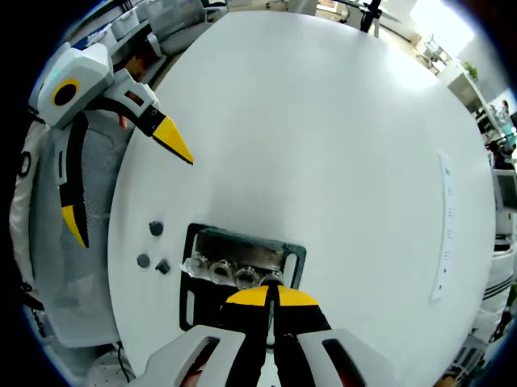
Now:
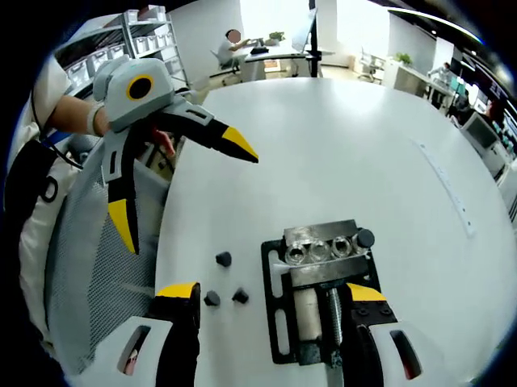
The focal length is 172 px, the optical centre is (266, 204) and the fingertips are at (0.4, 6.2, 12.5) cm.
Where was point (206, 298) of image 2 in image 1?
[137, 259]
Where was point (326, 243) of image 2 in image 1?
[230, 269]
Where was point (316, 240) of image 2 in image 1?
[221, 260]
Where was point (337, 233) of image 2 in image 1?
[251, 260]
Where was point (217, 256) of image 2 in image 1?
[151, 224]
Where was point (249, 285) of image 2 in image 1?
[171, 259]
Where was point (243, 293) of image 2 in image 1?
[165, 265]
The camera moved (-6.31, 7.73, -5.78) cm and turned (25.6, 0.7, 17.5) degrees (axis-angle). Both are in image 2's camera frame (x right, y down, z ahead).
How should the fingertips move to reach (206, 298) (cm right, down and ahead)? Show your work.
Match in image 1: (137, 259)
Lens distortion: too large to triangulate
Depth by eye ≈ 16.8 cm
Right of the camera ≈ -7.0 cm
Down from the camera ≈ 10.9 cm
Offset = (right, down, depth) − fingertips = (-7.0, 10.9, 16.8) − (0.4, 6.2, 12.5) = (-7.4, 4.7, 4.3) cm
Between the fingers? no
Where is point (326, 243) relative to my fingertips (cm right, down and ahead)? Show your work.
Match in image 1: (230, 269)
Lens distortion: small
Without the rotation = (230, 269) rotated by (-25.6, -0.7, -17.5) degrees = (258, 396)
Disparity in y = 396 − 243 = 153 px
Pixels from centre = 396 − 204 = 192 px
Depth = (focal length × move down − pixels from centre × move ahead) / disparity = (172 × 7.73 − 192 × (-5.78)) / 153 = (1329.56 − (-1109.76)) / 153 = 2439.32 / 153 = 15.9 cm
Right of the camera ≈ 5.9 cm
Down from the camera ≈ 3.9 cm
Offset = (right, down, depth) − fingertips = (5.9, 3.9, 15.9) − (0.4, 6.2, 12.5) = (5.5, -2.3, 3.4) cm
Between the fingers? no
